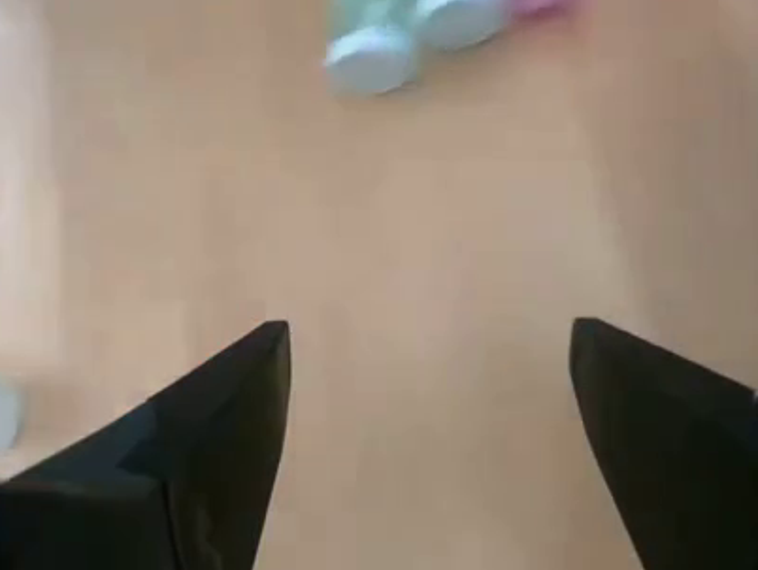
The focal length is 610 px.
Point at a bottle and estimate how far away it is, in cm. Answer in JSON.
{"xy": [372, 48], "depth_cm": 18.1}
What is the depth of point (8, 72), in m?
0.25
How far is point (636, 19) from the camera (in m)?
0.18
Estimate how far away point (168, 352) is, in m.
0.21
